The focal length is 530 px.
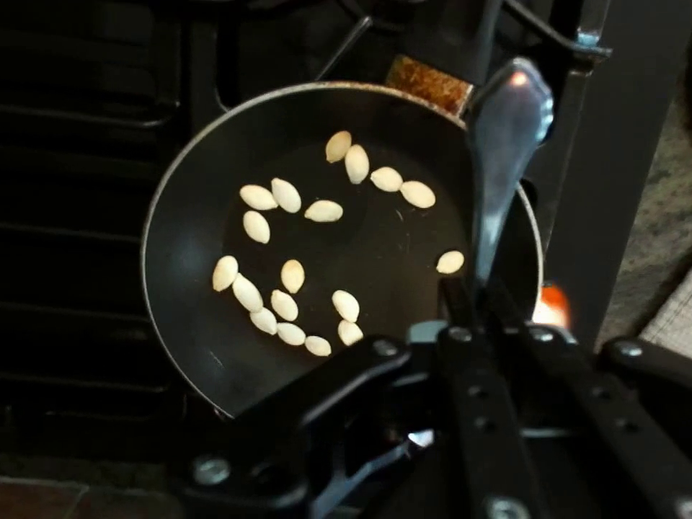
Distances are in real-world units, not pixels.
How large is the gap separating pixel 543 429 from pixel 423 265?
0.649 ft

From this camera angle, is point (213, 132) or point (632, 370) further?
point (213, 132)

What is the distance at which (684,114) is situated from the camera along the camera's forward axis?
0.329 m

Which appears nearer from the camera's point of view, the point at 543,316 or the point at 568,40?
the point at 568,40

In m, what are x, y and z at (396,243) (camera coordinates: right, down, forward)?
(0.028, -0.009, 0.294)

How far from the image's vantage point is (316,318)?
314 millimetres

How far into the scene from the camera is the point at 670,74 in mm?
314

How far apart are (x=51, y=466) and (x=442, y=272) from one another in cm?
37.1

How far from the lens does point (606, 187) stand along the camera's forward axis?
34.0 cm

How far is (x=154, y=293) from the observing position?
275 millimetres

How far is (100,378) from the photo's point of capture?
1.137 feet

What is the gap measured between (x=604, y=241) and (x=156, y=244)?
0.284 metres

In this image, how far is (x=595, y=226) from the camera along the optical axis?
35.0 cm

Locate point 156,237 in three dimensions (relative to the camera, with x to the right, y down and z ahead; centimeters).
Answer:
(-9.4, -1.1, 27.0)

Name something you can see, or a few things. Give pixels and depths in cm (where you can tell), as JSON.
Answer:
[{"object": "round black pan", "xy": [367, 241], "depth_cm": 29.5}, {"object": "thin silver spoon", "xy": [497, 158]}]

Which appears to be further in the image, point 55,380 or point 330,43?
point 55,380

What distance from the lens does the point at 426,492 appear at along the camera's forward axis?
0.082 metres

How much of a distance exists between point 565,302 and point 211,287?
242mm
